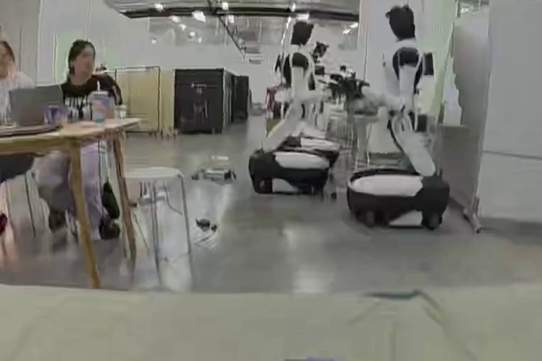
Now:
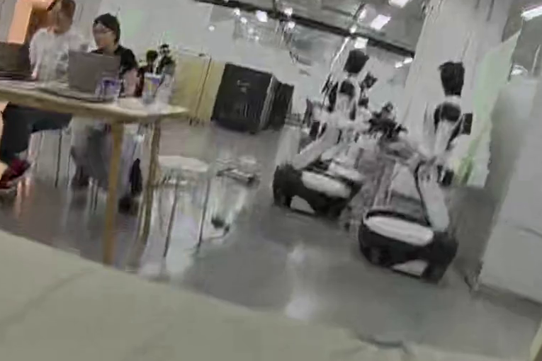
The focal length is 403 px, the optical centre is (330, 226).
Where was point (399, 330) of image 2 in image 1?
[411, 282]
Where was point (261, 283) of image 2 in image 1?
[261, 272]
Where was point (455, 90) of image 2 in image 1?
[408, 34]
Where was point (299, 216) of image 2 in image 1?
[283, 197]
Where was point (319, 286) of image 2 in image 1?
[320, 260]
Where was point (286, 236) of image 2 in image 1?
[275, 220]
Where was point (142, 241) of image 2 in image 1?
[131, 260]
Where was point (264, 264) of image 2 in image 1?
[260, 253]
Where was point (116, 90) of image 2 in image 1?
[63, 116]
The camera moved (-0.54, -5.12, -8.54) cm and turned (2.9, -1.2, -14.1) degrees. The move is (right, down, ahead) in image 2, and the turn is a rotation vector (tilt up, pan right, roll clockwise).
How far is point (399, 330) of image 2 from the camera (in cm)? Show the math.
Match in image 1: (411, 282)
Lens distortion: small
With the camera's turn undone = (411, 282) rotated by (-2.9, 1.2, 14.1) degrees = (402, 322)
Shift in y = 322 - 330 = -8 px, too small to triangulate
Depth ≈ 203.6 cm
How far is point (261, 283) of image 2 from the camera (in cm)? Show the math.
Match in image 1: (261, 272)
Lens distortion: small
With the camera's turn undone = (261, 272) rotated by (-2.9, 1.2, 14.1) degrees = (258, 275)
Shift in y = 275 - 283 = -8 px, too small to triangulate
Depth ≈ 211.6 cm
